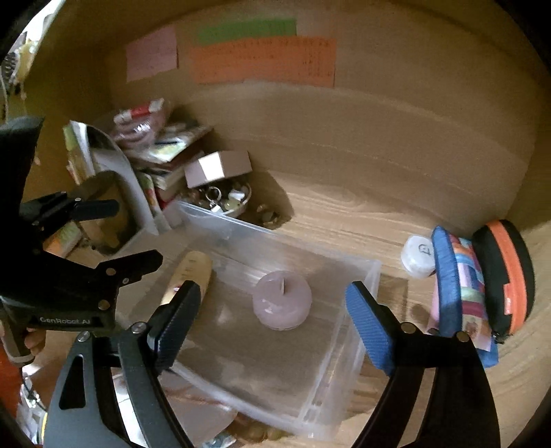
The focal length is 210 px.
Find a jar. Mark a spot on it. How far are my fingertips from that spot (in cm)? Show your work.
Where the fingertips would meet: pixel (273, 287), depth ≈ 12.9 cm
Jar: pixel (282, 299), depth ≈ 19.5 cm
Forward = object depth − fingertip depth = 19.5 − 12.9 = 6.6 cm
Right of the fingertips ≈ 0.9 cm
Down from the fingertips ≈ 3.1 cm
Distance = √(forward² + right² + down²) = √(6.6² + 0.9² + 3.1²) = 7.3 cm
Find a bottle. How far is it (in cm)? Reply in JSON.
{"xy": [193, 272], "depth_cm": 23.3}
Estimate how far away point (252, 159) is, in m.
0.312
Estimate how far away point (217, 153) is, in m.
0.248
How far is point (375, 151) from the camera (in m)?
0.234
